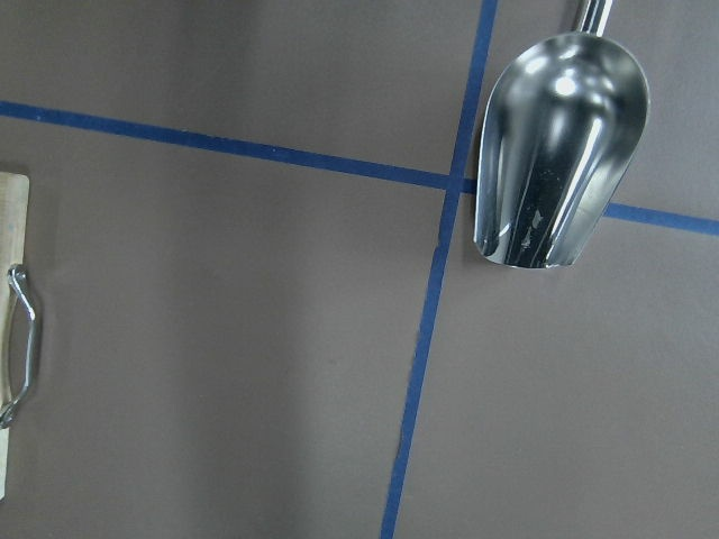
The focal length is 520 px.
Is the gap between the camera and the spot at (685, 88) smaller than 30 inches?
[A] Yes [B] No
A
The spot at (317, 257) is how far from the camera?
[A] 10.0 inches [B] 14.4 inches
B
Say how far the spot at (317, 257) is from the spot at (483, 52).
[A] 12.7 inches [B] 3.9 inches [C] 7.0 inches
C
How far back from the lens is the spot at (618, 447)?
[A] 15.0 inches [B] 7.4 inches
A
